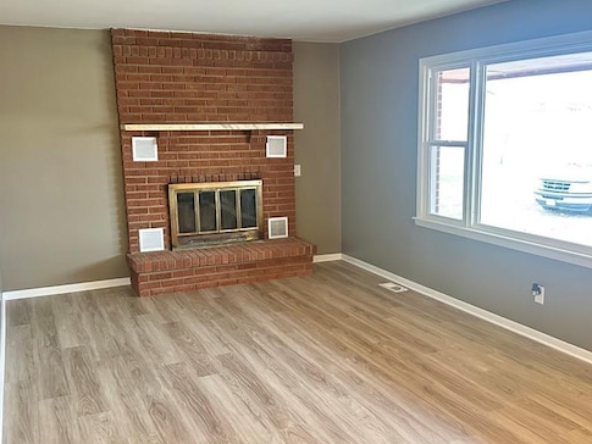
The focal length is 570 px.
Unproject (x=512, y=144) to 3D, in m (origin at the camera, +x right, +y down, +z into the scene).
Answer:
(1.59, -0.57, 4.12)

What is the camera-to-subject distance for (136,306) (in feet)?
15.9

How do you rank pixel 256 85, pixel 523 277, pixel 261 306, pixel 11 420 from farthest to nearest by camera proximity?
pixel 256 85 > pixel 261 306 > pixel 523 277 > pixel 11 420

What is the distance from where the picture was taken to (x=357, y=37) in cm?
559

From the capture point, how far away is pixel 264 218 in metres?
5.96

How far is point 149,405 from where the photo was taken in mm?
3117

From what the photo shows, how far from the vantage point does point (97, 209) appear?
5323 millimetres

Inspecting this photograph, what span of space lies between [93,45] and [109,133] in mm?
765

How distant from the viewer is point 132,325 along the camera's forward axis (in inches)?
173

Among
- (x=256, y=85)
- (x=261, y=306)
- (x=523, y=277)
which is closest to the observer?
(x=523, y=277)

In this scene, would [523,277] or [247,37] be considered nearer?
[523,277]

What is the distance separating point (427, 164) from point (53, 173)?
329 centimetres

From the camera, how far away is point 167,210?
18.1 feet

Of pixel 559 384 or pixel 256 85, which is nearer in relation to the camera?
pixel 559 384

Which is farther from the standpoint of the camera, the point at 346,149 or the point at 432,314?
the point at 346,149

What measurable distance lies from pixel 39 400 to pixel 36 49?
10.2ft

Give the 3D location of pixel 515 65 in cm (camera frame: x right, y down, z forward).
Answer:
(158, -113, 403)

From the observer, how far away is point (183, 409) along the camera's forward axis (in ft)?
10.1

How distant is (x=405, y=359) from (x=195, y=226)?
2.78m

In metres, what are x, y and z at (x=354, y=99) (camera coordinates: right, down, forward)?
(0.61, -1.27, 5.89)

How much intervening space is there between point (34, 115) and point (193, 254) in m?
1.80

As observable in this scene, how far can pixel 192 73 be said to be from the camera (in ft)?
17.9

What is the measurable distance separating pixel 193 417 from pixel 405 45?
11.9ft
